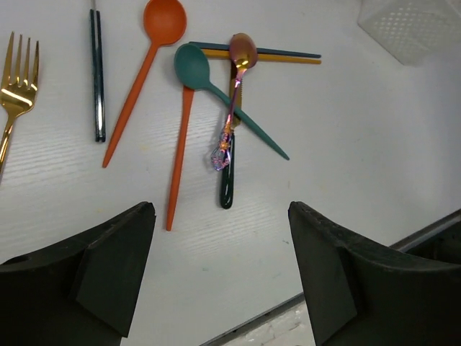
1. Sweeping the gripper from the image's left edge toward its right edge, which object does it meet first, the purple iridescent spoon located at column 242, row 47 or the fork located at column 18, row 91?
The fork
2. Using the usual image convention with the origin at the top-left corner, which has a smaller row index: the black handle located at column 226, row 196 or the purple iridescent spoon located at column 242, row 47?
The purple iridescent spoon
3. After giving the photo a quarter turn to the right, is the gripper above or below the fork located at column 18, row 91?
Below
